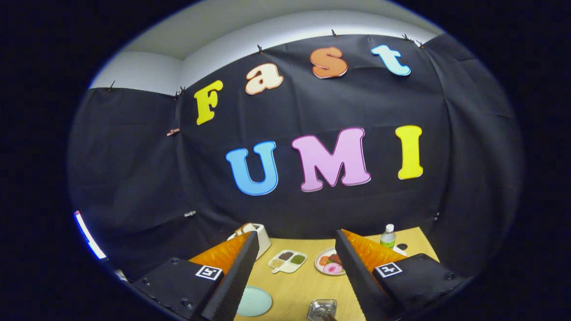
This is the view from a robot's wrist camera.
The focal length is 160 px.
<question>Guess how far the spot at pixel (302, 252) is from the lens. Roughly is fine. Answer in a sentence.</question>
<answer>The depth of the spot at pixel (302, 252) is 67 centimetres.</answer>
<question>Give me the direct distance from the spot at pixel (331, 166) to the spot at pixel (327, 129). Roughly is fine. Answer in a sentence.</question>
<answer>A straight line from the spot at pixel (331, 166) to the spot at pixel (327, 129) would be 21 centimetres long.</answer>
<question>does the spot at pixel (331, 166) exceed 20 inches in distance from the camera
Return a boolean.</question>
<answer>true</answer>
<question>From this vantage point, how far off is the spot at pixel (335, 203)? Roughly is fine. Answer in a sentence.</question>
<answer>The estimated depth of the spot at pixel (335, 203) from the camera is 77 centimetres.</answer>
